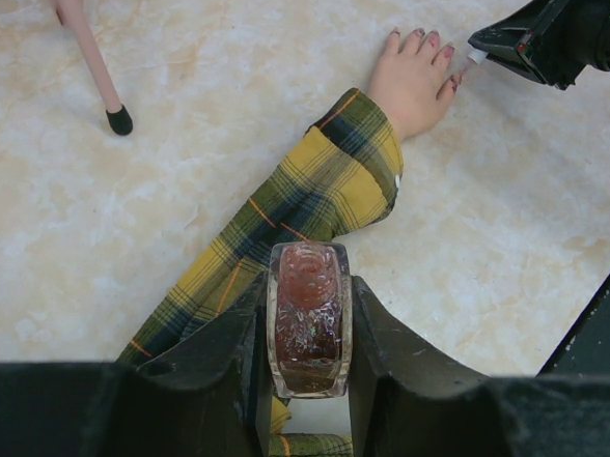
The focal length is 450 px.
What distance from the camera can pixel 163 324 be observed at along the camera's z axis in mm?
324

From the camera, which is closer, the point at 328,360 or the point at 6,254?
the point at 328,360

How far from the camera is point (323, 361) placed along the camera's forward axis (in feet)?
0.37

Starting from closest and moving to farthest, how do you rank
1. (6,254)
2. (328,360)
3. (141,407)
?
(141,407) → (328,360) → (6,254)

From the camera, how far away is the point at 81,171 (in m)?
0.40

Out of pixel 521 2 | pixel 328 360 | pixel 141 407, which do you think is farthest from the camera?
pixel 521 2

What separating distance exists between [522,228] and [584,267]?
71mm

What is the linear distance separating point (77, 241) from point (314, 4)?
14.46 inches

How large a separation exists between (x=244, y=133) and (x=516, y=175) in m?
0.28

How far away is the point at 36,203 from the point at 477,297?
399mm

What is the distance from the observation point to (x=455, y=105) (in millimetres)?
490

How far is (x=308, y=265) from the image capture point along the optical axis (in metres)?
0.12

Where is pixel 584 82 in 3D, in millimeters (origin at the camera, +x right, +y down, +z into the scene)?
(336, -176, 530)

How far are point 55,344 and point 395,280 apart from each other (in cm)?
28.4

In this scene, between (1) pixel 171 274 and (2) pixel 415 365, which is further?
(1) pixel 171 274

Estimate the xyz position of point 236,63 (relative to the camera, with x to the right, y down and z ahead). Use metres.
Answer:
(-0.072, -0.173, 0.471)

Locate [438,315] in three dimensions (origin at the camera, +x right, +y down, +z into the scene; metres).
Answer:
(0.118, 0.077, 0.396)

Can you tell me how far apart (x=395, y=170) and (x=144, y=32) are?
0.30 meters

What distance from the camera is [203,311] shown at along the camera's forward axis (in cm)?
32.6

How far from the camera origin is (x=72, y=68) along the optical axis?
0.44m

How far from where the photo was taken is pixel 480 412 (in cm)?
3.5

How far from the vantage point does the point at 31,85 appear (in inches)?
16.92

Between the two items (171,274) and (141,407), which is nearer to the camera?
(141,407)
